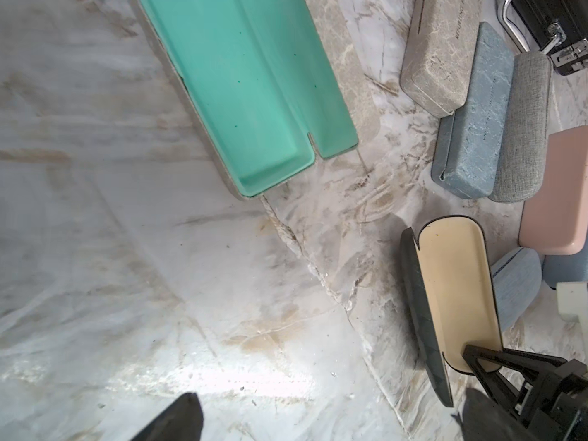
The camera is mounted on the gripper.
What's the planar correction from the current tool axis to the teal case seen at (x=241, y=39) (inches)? 2.3 left, then 4.7 up
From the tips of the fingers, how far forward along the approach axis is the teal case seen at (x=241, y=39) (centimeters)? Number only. 16.0
